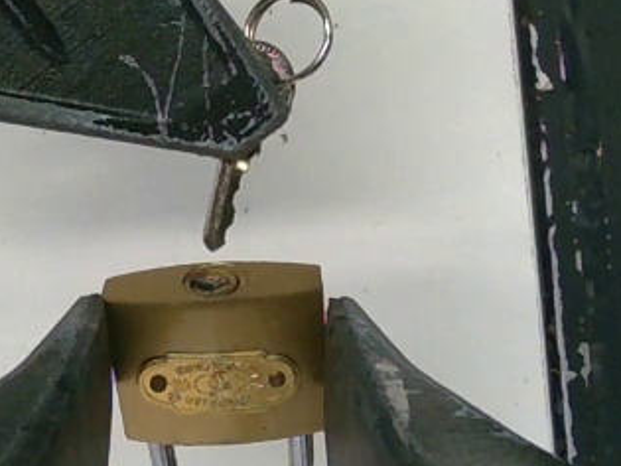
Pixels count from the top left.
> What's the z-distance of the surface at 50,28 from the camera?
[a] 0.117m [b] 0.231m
a
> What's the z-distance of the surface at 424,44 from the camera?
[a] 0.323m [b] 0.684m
a
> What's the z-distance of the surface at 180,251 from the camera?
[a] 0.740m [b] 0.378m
b
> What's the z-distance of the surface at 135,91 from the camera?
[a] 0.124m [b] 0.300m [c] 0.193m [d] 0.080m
a
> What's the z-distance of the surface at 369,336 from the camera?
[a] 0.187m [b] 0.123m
b
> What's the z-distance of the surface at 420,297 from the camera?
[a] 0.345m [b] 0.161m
a
